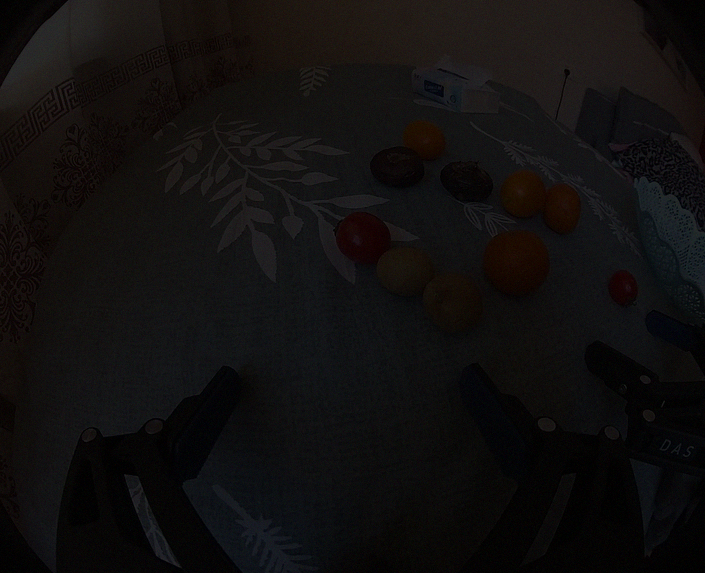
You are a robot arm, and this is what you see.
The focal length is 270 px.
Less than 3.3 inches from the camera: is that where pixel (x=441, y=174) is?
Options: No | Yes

No

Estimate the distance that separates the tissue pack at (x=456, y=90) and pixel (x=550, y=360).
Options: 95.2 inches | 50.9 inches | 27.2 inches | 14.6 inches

14.6 inches

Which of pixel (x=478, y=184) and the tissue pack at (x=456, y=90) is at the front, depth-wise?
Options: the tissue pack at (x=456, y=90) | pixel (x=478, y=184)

pixel (x=478, y=184)

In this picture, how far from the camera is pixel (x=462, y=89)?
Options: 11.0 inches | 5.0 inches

11.0 inches

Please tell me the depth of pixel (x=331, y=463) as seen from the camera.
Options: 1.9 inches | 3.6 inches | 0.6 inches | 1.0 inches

3.6 inches

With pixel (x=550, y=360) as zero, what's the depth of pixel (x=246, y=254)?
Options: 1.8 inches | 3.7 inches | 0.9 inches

1.8 inches

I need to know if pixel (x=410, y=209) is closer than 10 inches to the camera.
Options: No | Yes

Yes

